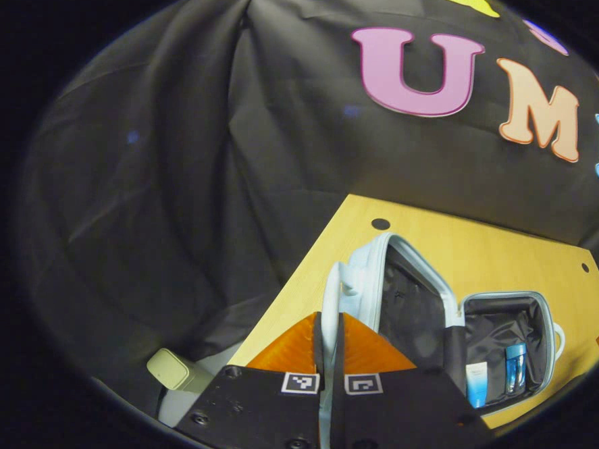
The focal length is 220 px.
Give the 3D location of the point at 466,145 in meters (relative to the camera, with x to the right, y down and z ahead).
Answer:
(0.411, -0.235, 0.389)

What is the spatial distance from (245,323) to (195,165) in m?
0.725

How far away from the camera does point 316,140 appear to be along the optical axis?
58.6cm

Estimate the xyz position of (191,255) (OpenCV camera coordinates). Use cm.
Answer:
(-37.3, 11.6, 66.8)

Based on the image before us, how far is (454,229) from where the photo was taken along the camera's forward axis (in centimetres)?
50.8

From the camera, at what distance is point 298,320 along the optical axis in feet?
1.197

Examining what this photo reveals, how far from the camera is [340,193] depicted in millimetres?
683

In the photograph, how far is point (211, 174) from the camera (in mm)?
649

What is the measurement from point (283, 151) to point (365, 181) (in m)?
0.279

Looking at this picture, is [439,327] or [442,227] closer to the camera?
[439,327]

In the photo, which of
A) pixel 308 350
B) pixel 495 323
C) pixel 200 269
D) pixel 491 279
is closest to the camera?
pixel 308 350

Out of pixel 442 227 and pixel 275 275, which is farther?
pixel 275 275

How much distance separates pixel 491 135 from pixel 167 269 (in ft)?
3.370

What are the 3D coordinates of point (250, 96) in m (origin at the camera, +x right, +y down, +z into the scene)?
(-0.170, -0.448, 0.551)

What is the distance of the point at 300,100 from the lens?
0.512 meters

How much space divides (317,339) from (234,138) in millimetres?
751

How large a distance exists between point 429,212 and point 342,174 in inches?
12.03

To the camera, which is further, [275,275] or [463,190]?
[275,275]

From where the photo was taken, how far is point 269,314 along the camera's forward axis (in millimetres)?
382

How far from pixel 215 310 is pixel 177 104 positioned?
0.831 metres

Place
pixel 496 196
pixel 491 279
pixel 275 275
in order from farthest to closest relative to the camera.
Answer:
pixel 275 275 → pixel 496 196 → pixel 491 279

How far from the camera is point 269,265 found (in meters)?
0.909

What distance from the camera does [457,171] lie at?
1.477ft
